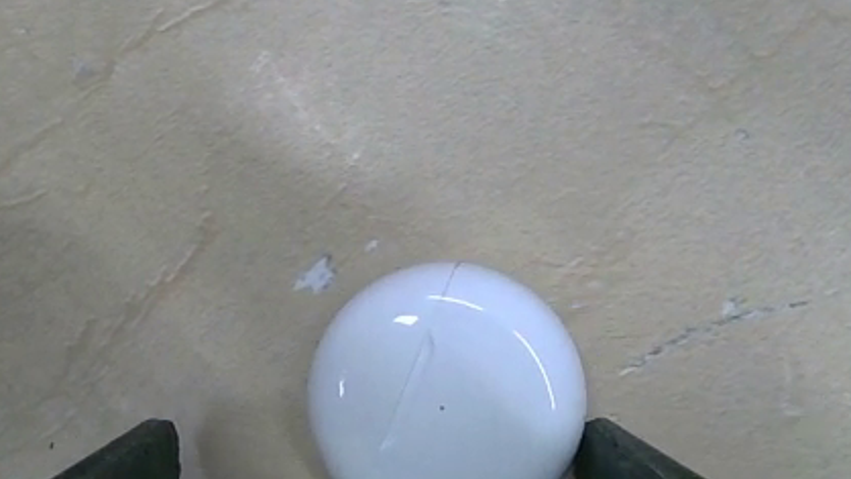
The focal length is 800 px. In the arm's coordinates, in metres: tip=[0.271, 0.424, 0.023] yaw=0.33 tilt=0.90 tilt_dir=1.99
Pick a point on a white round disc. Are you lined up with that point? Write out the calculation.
White round disc: pixel (446, 380)
Spot straight below the gripper: (375, 435)
Offset right in the picture ~ 0.014 m
Offset up in the picture ~ 0.010 m
Picture right, in the arm's axes = (cos(yaw), sin(yaw)) = (cos(0.33), sin(0.33)) = (0.946, 0.324)
Picture up, in the arm's axes = (-sin(yaw), cos(yaw)) = (-0.324, 0.946)
Move = offset right * picture right + offset up * picture up = 0.014 * (0.946, 0.324) + 0.010 * (-0.324, 0.946) = (0.010, 0.014) m
Target = tip + move = (0.271, 0.424) + (0.010, 0.014) = (0.281, 0.438) m
Length of the move = sqrt(0.010**2 + 0.014**2) = 0.017 m
Lined up (within 0.02 m)? 0.017 < 0.02, so yes
